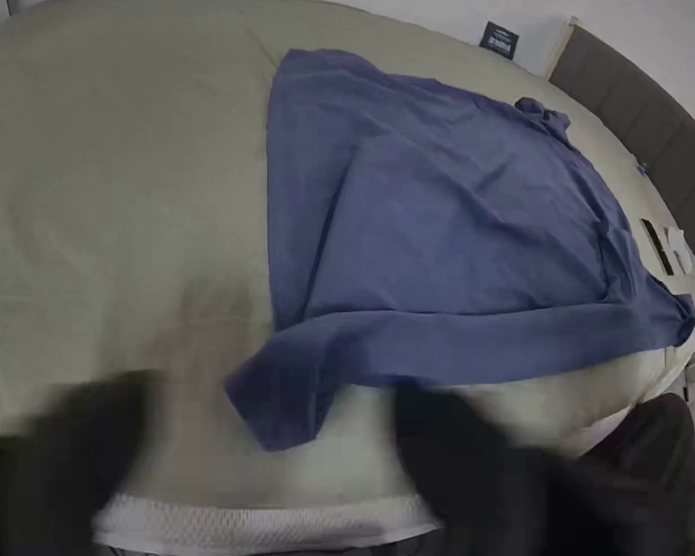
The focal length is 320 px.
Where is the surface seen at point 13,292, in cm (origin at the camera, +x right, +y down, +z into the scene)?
(-21.0, 1.8, 12.6)

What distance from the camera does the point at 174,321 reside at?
165 millimetres

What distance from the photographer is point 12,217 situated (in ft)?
0.474

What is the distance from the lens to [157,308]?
0.165 meters

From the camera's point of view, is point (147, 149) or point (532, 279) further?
point (532, 279)

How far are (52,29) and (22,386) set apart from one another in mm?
749

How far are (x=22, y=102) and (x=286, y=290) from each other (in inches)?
15.96

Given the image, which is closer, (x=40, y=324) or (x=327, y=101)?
(x=40, y=324)

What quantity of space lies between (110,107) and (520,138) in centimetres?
55.7

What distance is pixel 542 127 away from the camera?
1.558 feet

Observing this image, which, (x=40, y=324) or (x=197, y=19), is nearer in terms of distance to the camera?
(x=40, y=324)

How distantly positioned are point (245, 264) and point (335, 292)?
0.201ft

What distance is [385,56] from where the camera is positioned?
0.505m

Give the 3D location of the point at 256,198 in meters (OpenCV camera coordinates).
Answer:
(-0.067, -0.060, 0.229)

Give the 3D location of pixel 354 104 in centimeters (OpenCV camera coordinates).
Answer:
(1.6, -19.7, 33.2)

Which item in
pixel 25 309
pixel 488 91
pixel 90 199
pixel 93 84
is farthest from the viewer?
pixel 488 91

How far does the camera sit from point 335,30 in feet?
1.779

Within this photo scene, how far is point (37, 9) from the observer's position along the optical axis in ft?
1.229

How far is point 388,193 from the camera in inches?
10.48

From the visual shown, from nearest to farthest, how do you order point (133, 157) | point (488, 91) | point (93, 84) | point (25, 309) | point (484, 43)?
point (25, 309) < point (133, 157) < point (93, 84) < point (488, 91) < point (484, 43)

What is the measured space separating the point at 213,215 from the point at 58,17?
2.725 ft

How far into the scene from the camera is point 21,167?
0.542 ft

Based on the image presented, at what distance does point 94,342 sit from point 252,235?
4.95 inches
